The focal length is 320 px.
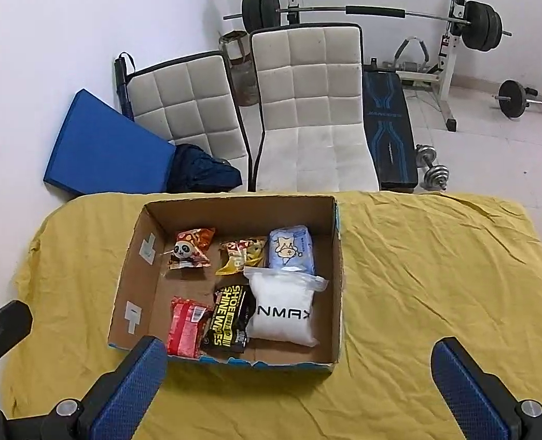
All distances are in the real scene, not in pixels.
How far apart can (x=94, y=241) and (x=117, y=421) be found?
664mm

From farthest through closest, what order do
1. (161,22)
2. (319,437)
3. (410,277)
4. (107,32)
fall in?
1. (161,22)
2. (107,32)
3. (410,277)
4. (319,437)

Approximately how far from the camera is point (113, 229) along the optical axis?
25.74 inches

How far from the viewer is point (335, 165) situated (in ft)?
3.568

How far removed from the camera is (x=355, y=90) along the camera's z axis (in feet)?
3.593

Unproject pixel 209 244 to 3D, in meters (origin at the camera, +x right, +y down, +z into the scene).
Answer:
(-0.110, 0.044, 0.574)

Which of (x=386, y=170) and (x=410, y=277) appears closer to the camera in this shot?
(x=410, y=277)

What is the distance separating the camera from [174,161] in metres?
1.080

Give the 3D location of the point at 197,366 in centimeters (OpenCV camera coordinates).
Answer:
(-11.9, 22.8, 46.4)

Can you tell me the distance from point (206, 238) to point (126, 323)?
202mm

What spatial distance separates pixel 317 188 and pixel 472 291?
0.640 meters

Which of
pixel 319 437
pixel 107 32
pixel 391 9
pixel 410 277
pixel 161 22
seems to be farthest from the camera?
pixel 391 9

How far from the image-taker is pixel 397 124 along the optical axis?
1.558 meters

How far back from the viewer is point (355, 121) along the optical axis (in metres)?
1.187

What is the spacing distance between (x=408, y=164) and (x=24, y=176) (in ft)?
4.995

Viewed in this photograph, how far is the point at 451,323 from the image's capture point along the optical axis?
44.1 cm

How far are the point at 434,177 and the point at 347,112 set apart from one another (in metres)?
0.584

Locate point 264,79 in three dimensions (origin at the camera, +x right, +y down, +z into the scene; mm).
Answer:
(-29, -508, 1089)

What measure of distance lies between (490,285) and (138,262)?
608 millimetres

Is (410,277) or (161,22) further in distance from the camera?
(161,22)

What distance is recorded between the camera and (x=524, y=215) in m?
0.528

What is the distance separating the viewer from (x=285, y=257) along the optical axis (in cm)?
51.6

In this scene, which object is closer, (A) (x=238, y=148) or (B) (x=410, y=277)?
(B) (x=410, y=277)
